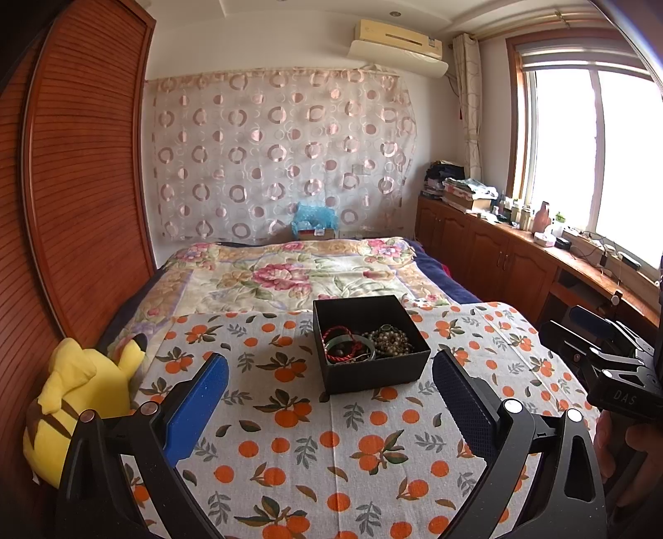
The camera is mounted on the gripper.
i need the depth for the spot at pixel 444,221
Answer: around 6.2 ft
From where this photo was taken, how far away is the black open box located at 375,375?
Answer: around 0.9 ft
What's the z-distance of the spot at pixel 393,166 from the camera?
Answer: around 6.6 ft
